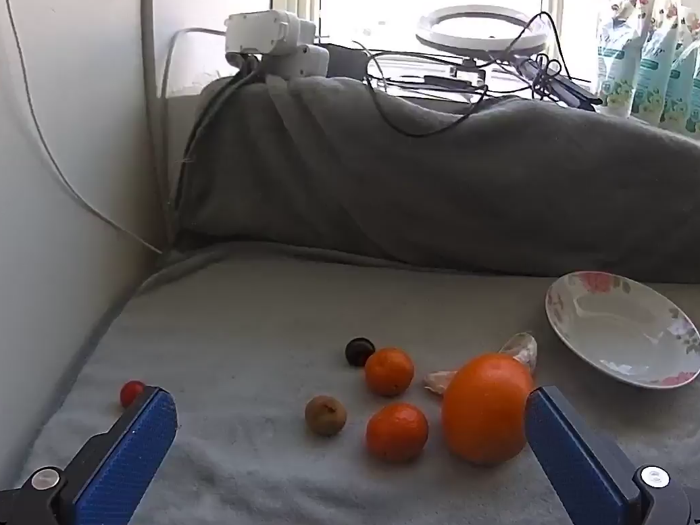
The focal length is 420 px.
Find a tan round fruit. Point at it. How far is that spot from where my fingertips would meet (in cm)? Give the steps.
Where the fingertips would meet: pixel (349, 377), depth ≈ 13.1 cm
Tan round fruit: pixel (326, 415), depth ≈ 26.5 cm
Ahead = object depth - fingertip depth = 26.5 - 13.1 = 13.4 cm
Right of the fingertips ≈ -1.6 cm
Down from the fingertips ≈ 6.3 cm
Straight-line distance = √(ahead² + right² + down²) = √(13.4² + (-1.6)² + 6.3²) = 14.9 cm
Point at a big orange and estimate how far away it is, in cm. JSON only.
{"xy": [484, 397], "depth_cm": 23.5}
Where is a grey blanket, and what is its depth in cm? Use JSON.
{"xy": [540, 190], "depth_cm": 39.3}
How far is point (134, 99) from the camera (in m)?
0.378
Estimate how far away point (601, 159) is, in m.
0.374
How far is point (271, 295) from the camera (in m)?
0.409
